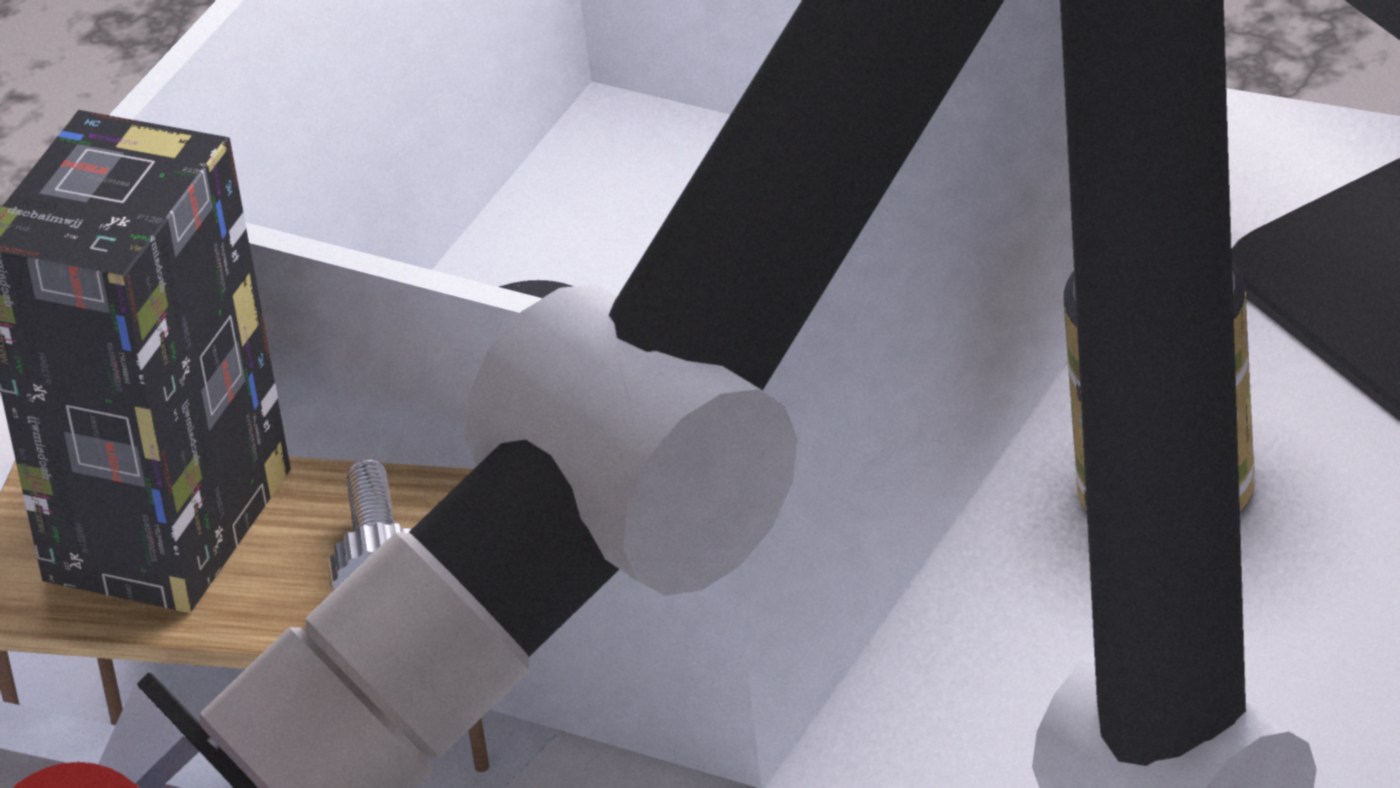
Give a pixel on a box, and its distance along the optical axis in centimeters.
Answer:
(136,360), 214.8 centimeters

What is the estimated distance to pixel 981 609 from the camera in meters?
2.412

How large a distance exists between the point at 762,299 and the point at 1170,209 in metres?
0.213

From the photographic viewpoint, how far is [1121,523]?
206.4cm

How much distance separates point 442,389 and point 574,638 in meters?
0.124

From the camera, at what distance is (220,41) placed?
7.885 feet

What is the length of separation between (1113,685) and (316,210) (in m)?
0.533

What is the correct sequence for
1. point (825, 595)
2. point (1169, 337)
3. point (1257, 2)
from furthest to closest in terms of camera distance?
point (1257, 2), point (825, 595), point (1169, 337)

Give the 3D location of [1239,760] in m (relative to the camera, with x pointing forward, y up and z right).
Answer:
(2.122, -0.132, 0.194)

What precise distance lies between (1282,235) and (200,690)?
0.519 m

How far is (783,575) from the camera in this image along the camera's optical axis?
2.310m

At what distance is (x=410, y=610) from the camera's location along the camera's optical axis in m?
1.798

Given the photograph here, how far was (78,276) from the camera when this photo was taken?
2132mm

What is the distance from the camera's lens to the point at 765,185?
71.50 inches

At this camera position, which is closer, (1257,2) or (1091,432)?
(1091,432)

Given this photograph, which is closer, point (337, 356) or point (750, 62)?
point (337, 356)

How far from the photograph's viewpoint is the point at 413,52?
255.3 cm

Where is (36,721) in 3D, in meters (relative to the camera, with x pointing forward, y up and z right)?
(1.880, -0.105, -0.212)
